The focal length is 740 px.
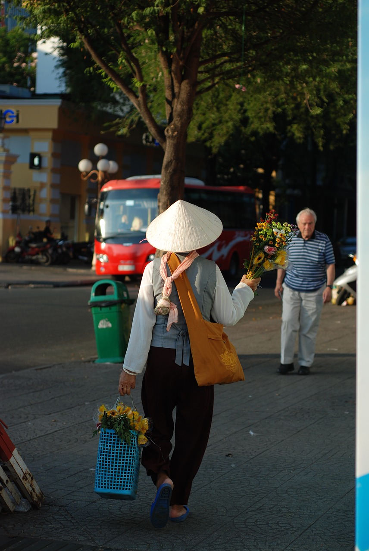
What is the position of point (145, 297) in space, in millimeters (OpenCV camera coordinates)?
(-223, 125, 4262)

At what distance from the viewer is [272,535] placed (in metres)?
4.17

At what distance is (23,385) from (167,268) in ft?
14.8

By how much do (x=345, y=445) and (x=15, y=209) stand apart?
2579 cm

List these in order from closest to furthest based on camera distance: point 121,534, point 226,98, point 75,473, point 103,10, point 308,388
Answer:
point 121,534 < point 75,473 < point 308,388 < point 103,10 < point 226,98

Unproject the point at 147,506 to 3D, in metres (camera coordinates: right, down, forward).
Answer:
(-0.23, 1.46, 4.69)

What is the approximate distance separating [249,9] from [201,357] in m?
7.85

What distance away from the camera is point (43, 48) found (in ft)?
126

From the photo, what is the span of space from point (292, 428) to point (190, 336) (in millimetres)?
2772

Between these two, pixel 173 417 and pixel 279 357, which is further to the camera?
pixel 279 357

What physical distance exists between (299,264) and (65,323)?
241 inches

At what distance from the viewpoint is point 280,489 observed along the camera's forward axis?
4.93 m

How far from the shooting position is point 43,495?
15.3 ft

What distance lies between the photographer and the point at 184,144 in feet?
33.8

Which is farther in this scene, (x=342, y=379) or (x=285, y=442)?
(x=342, y=379)

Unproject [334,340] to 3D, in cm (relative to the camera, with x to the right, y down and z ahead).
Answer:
(247, 107, 1225)

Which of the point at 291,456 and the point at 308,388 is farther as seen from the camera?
the point at 308,388

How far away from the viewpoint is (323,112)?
2175 centimetres

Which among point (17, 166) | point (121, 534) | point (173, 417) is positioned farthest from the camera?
point (17, 166)

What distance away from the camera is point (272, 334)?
42.4 feet

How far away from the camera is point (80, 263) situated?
3103cm

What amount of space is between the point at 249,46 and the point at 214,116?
854 cm

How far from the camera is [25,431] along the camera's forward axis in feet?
20.8
